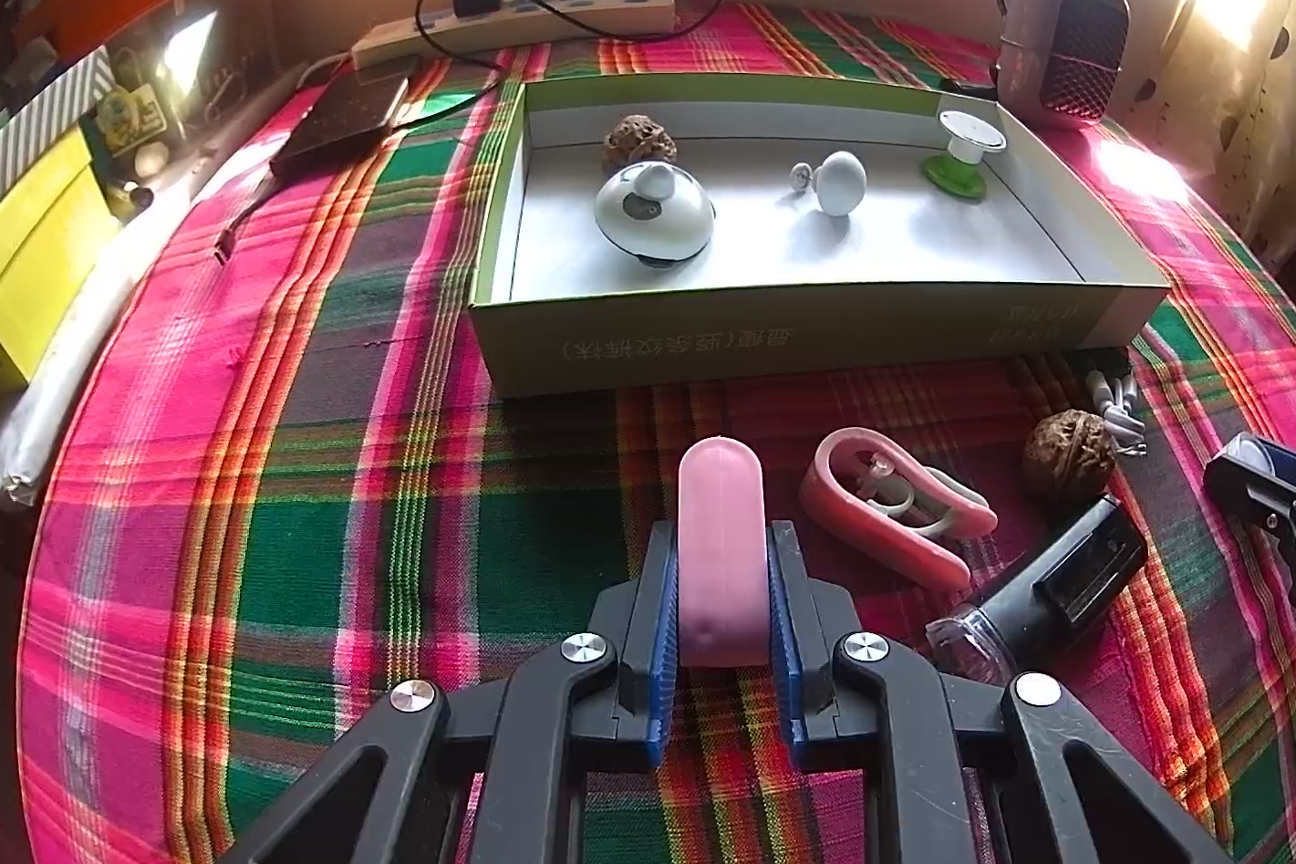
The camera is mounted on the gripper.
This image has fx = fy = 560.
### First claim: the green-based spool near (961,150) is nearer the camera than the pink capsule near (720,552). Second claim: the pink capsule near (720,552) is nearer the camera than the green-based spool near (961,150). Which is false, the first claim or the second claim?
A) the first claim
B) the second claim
A

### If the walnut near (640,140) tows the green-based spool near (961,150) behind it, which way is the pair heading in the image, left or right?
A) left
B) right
A

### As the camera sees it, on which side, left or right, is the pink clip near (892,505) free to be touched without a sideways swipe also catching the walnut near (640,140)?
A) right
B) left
A

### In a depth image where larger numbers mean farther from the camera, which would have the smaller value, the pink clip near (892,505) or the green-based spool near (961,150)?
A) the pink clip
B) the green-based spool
A

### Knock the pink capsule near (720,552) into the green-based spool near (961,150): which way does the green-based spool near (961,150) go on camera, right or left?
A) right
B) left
A

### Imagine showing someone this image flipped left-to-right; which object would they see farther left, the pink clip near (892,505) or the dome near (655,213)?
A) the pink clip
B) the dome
A

